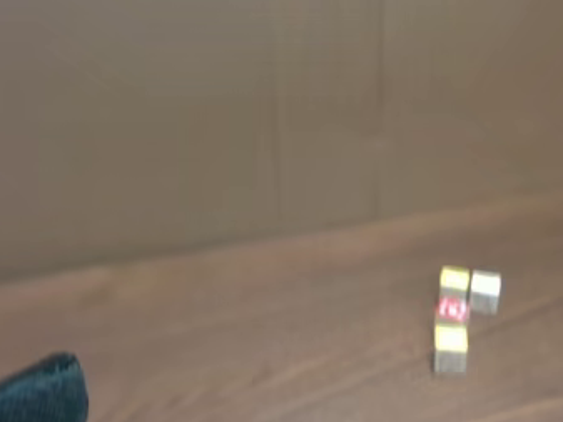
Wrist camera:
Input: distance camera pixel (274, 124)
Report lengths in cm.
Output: 69
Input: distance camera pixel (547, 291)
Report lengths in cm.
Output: 59
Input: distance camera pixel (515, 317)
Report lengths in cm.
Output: 56
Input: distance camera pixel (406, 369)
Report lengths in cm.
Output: 51
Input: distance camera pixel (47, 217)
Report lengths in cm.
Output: 69
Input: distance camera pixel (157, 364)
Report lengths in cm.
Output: 55
